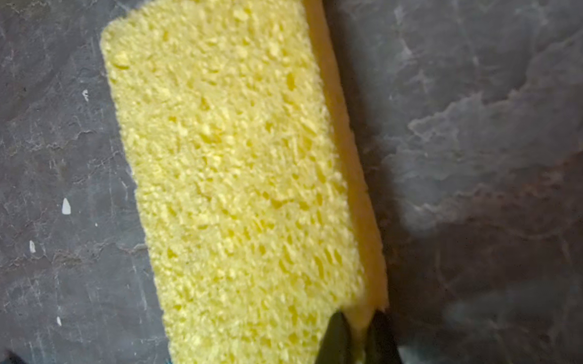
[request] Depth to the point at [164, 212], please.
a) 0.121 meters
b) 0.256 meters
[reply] a) 0.121 meters
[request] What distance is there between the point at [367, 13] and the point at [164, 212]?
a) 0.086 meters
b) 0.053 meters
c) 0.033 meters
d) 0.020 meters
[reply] a) 0.086 meters
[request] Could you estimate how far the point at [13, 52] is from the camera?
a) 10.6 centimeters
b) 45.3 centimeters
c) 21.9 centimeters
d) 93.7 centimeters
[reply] c) 21.9 centimeters
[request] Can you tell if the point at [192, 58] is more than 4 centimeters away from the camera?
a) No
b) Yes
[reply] b) Yes
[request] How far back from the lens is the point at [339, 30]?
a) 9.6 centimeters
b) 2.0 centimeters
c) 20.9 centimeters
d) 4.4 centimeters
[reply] a) 9.6 centimeters
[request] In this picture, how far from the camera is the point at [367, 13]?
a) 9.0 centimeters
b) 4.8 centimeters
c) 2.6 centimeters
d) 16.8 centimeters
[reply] a) 9.0 centimeters
